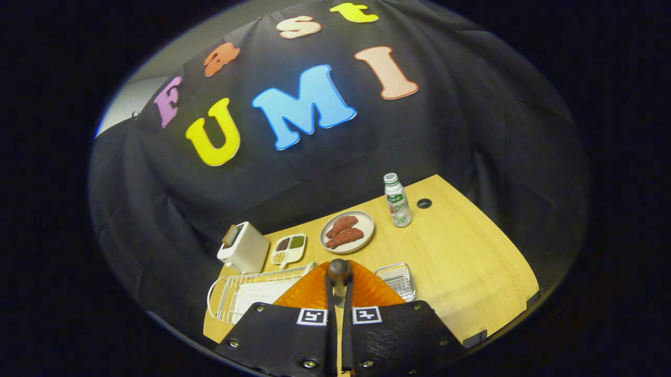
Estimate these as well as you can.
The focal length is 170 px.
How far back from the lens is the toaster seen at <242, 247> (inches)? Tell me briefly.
Along the camera's viewing axis, the toaster seen at <242, 247> is 21.7 in out.
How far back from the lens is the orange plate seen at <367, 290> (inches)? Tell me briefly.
Along the camera's viewing axis, the orange plate seen at <367, 290> is 3.7 in out.
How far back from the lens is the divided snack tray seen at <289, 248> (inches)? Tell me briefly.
Along the camera's viewing axis, the divided snack tray seen at <289, 248> is 24.4 in out.
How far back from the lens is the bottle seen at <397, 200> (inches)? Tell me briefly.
Along the camera's viewing axis, the bottle seen at <397, 200> is 18.2 in out.
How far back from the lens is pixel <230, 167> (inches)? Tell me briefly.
Along the camera's viewing axis, pixel <230, 167> is 26.2 in out.
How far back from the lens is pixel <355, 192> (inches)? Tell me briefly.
Along the camera's viewing axis, pixel <355, 192> is 30.8 in out.
